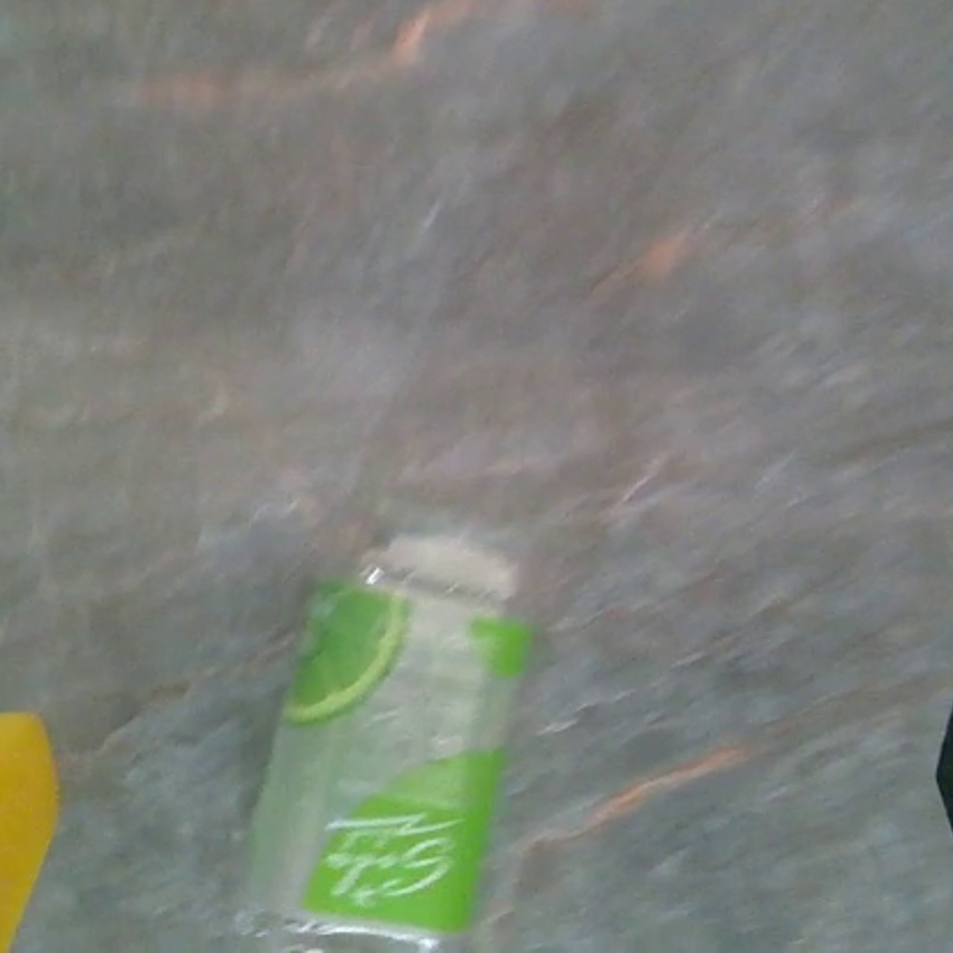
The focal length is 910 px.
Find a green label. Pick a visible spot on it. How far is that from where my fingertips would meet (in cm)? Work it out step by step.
Where the fingertips would meet: pixel (494, 737), depth ~ 9.4 cm
Green label: pixel (398, 861), depth ~ 20.6 cm
Forward = object depth - fingertip depth = 20.6 - 9.4 = 11.2 cm
Right of the fingertips ~ -2.0 cm
Down from the fingertips ~ 7.0 cm
Distance = sqrt(forward**2 + right**2 + down**2) = sqrt(11.2**2 + (-2.0)**2 + 7.0**2) = 13.4 cm
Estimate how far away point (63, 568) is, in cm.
25.2
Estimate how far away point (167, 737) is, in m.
0.252
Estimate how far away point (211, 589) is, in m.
0.261
